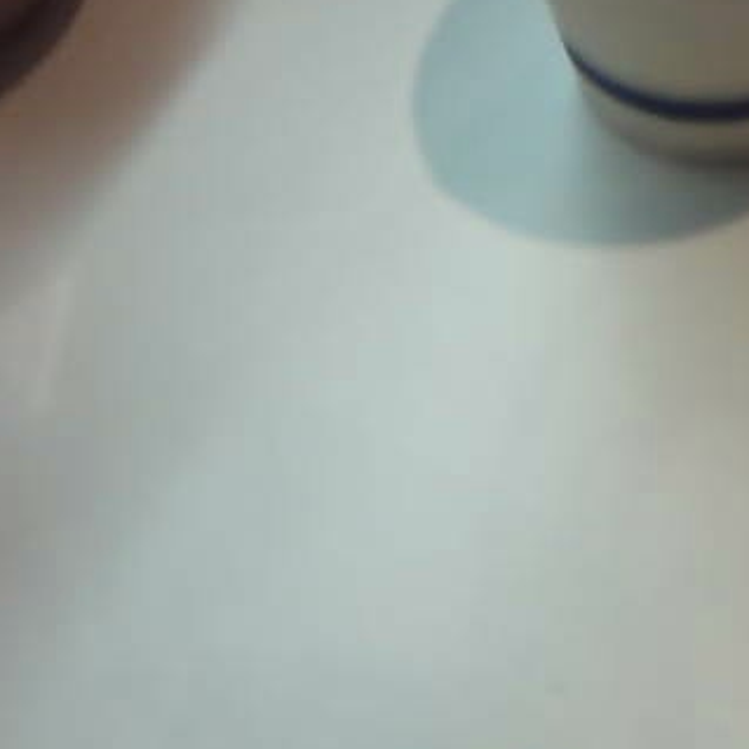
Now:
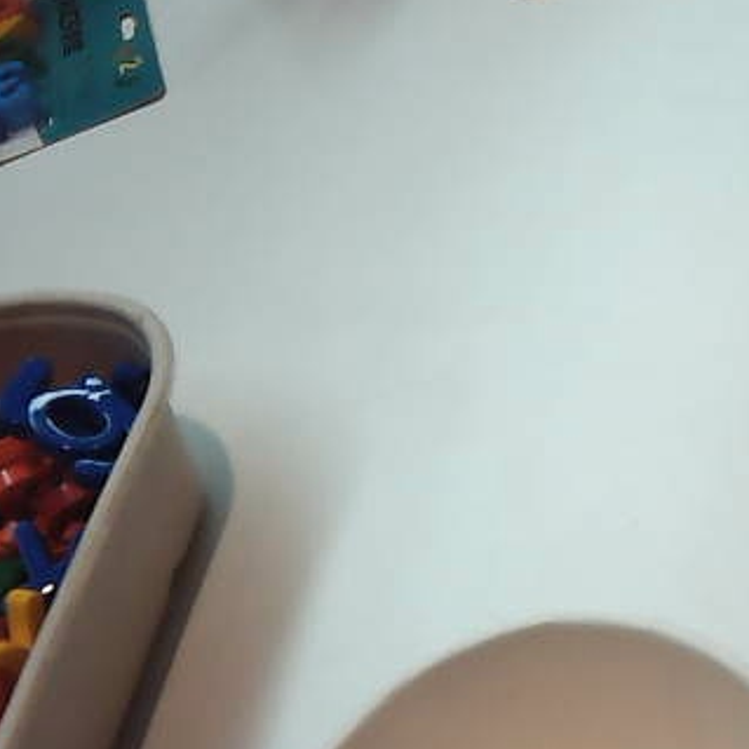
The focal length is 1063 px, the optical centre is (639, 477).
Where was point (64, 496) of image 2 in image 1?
out of view
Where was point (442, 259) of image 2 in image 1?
out of view
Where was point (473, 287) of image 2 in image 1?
out of view
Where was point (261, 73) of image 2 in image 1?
out of view
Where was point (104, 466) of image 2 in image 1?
out of view
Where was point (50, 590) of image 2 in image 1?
out of view
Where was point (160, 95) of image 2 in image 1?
out of view
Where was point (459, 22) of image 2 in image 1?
out of view
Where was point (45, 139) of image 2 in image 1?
out of view
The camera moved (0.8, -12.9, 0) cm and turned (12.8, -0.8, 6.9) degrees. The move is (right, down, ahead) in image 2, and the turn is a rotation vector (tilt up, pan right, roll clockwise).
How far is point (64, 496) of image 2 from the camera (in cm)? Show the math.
Same point in image 1: out of view, so can't triangulate
Depth ≈ 25.3 cm
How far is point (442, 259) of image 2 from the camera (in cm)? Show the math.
Same point in image 1: out of view, so can't triangulate
Depth ≈ 32.7 cm
